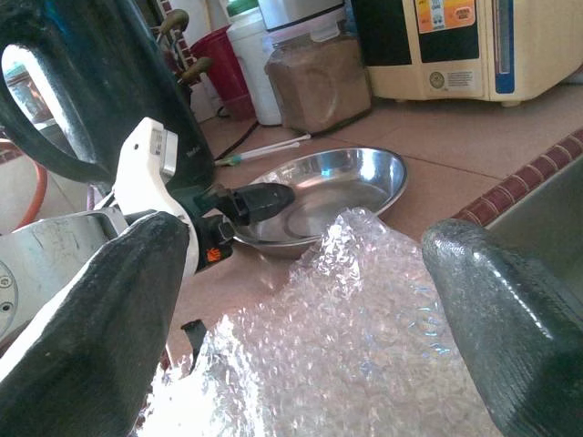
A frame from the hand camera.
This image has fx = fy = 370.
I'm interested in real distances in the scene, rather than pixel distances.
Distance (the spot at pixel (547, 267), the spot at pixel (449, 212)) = 23.1 centimetres
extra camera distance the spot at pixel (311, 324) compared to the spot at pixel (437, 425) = 4.7 centimetres
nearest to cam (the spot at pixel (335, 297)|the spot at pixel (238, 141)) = the spot at pixel (335, 297)
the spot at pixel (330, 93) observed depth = 48.3 centimetres
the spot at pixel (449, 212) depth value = 28.5 centimetres
